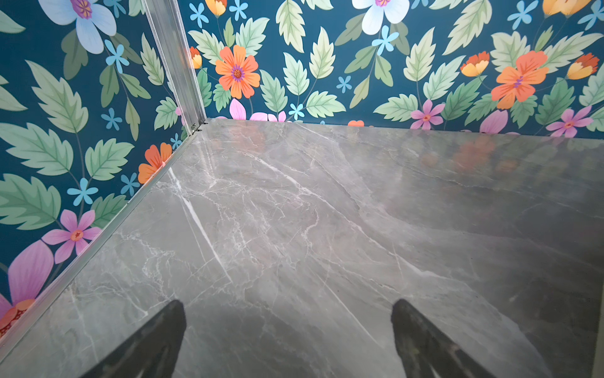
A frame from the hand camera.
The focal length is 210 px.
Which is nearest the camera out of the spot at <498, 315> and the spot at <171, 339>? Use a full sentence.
Looking at the spot at <498, 315> and the spot at <171, 339>, the camera sits closer to the spot at <171, 339>.
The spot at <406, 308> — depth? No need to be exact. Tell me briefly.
The spot at <406, 308> is at a depth of 3 in.
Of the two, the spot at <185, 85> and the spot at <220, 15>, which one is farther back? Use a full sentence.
Of the spot at <185, 85> and the spot at <220, 15>, the one sitting further away is the spot at <185, 85>.
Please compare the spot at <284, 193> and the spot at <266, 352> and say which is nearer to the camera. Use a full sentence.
Between the spot at <284, 193> and the spot at <266, 352>, the one closer to the camera is the spot at <266, 352>.
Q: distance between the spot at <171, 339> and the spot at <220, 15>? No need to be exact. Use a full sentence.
The distance separating the spot at <171, 339> and the spot at <220, 15> is roughly 17 in.
